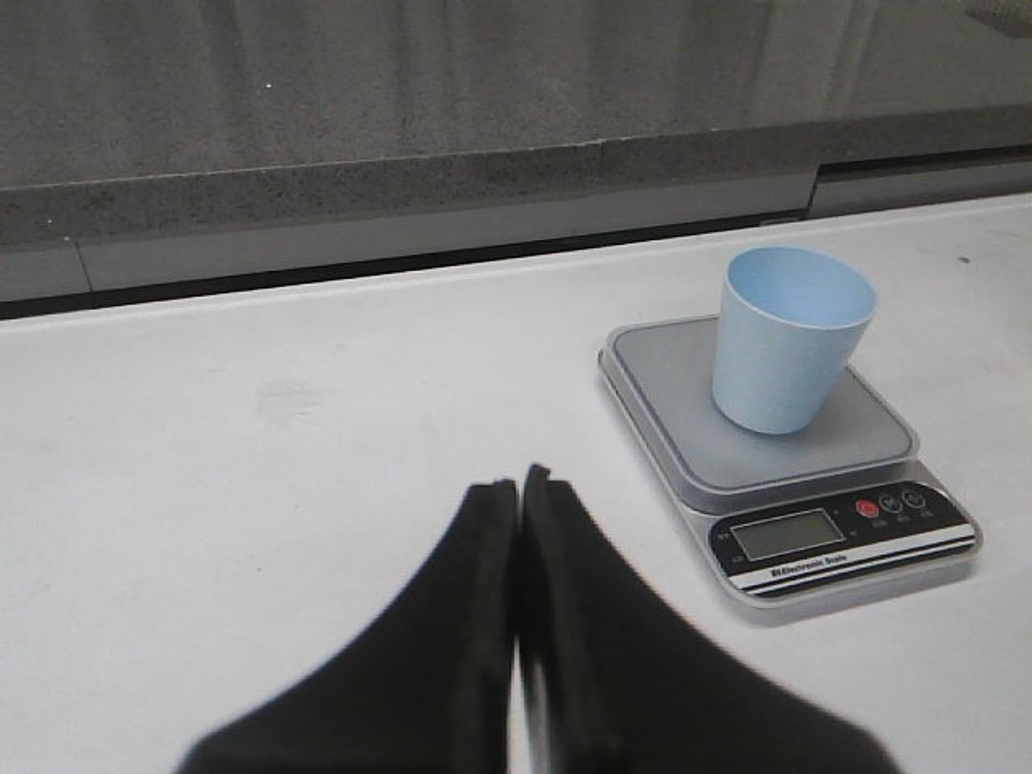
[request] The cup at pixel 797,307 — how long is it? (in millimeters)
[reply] Around 101mm long.
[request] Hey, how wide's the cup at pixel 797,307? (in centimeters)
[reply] About 6.4cm.
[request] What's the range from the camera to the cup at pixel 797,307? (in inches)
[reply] Roughly 17.4in from the viewpoint.
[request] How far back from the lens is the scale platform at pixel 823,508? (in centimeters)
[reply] Depth: 41.6cm.
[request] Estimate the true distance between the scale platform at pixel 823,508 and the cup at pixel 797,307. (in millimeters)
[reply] Just about 110mm.
